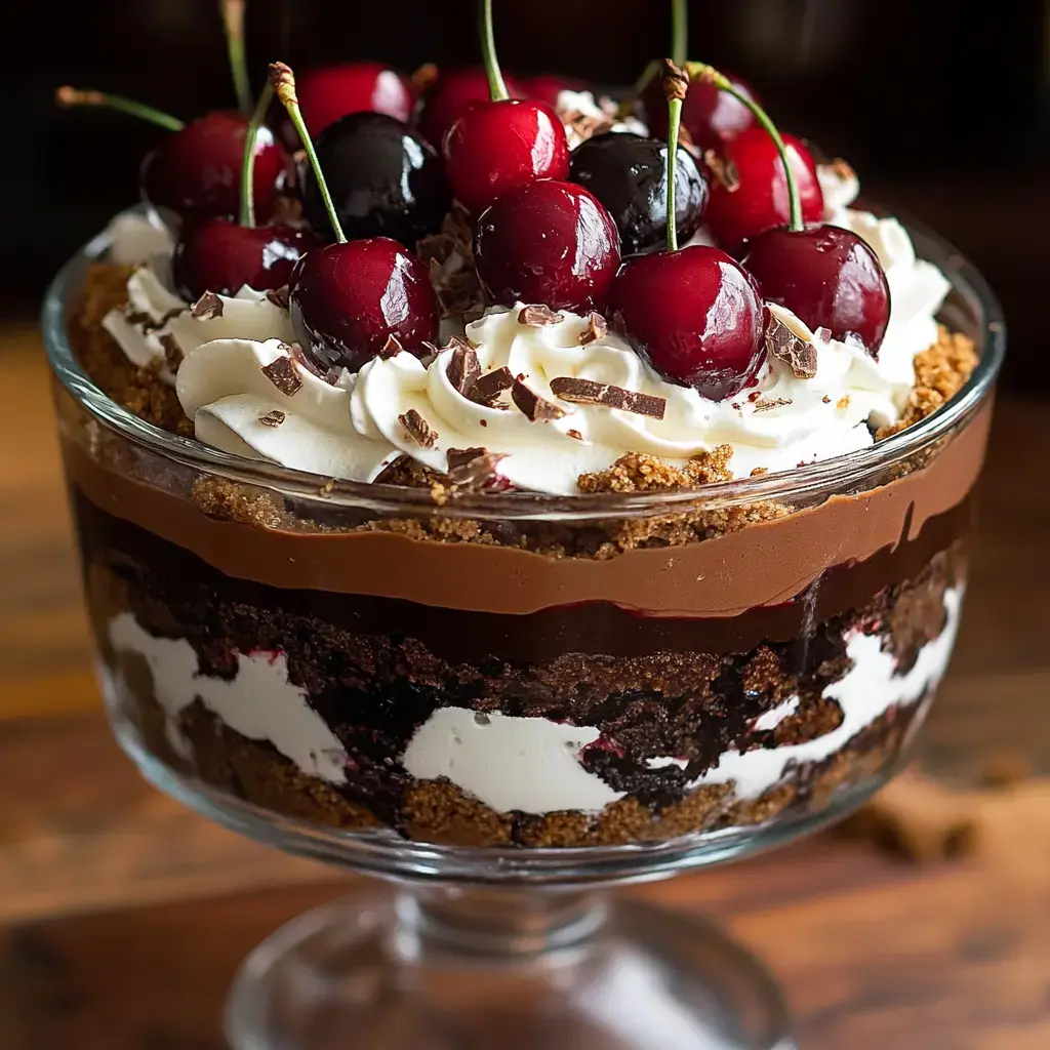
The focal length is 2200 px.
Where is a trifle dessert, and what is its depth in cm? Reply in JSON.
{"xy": [519, 461], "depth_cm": 38.2}
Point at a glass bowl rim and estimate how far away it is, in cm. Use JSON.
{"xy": [533, 507], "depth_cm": 37.0}
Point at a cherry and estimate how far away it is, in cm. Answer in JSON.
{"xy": [690, 297], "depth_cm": 39.0}
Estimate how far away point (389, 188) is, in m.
0.423
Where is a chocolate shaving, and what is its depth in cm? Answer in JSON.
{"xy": [607, 396], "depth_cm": 38.5}
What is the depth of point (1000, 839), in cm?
55.2
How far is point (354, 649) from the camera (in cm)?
38.4
